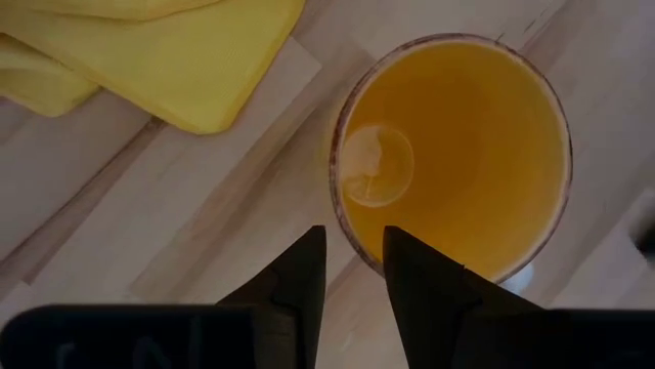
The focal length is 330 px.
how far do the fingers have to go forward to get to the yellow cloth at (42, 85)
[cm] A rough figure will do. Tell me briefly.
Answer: Estimated 7 cm.
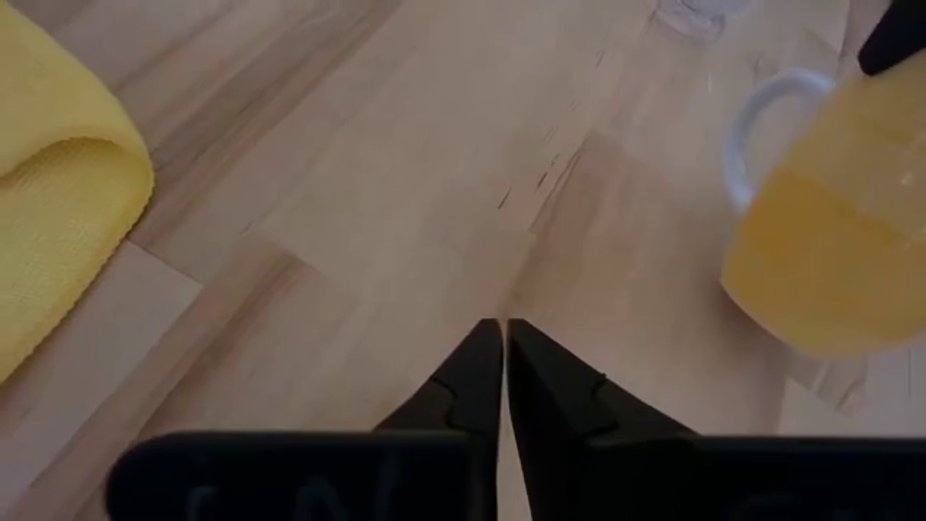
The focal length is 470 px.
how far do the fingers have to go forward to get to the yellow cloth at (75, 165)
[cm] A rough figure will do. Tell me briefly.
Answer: Estimated 5 cm.
